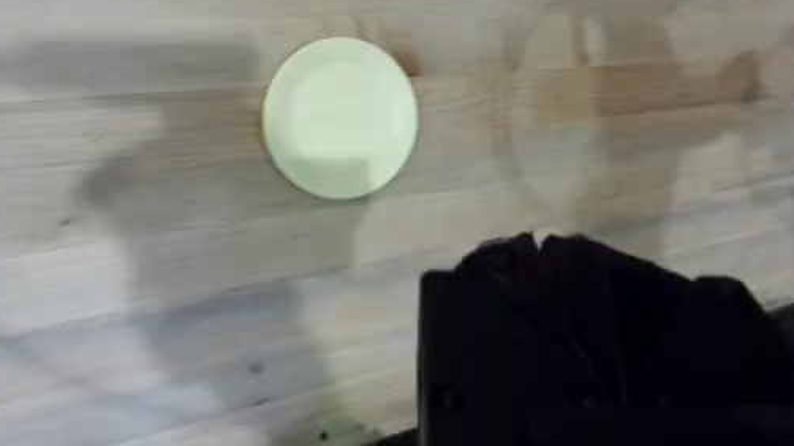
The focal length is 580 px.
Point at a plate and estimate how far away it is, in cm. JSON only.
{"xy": [339, 105], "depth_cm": 41.8}
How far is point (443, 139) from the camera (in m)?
0.460
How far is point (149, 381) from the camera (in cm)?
39.1
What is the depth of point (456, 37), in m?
0.452
